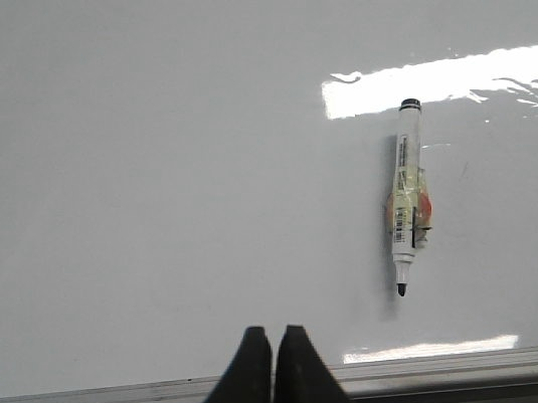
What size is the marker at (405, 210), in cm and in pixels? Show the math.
Real span ~ 13.3 cm
Opposite edges: (405, 289), (407, 99)
Span in the image = sqrt((407 - 405)**2 + (289 - 99)**2) = 190 px
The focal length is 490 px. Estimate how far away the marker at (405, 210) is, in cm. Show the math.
Depth = focal length * real span / span in the image = 490 * 13.3 / 190 = 34.3 cm
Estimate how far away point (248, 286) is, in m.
0.337
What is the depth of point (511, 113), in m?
0.371
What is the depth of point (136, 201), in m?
0.364
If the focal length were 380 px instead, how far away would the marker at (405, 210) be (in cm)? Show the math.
Depth = focal length * real span / span in the image = 380 * 13.3 / 190 = 26.6 cm
